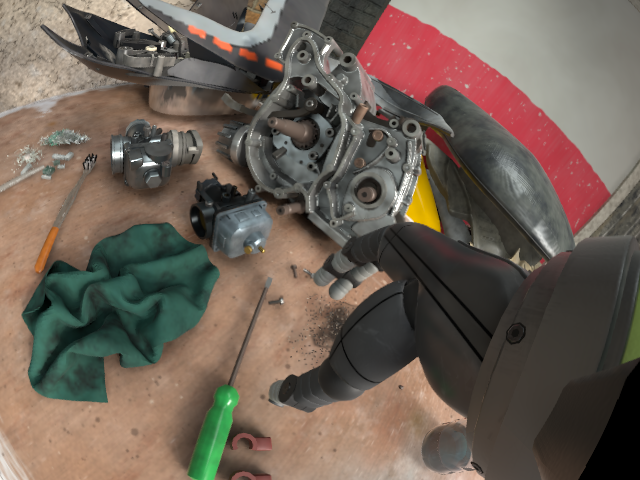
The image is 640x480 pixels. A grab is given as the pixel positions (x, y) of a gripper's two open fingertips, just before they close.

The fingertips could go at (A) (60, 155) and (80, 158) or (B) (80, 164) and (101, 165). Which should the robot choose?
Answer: B

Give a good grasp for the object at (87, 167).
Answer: [[79, 164], [101, 167]]

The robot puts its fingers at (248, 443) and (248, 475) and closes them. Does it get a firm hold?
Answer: No

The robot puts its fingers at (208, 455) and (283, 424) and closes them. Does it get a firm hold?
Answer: Yes

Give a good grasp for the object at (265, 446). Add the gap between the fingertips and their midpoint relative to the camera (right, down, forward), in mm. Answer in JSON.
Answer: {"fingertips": [[220, 441], [276, 441]], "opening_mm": 45, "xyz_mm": [-54, 154, 161]}

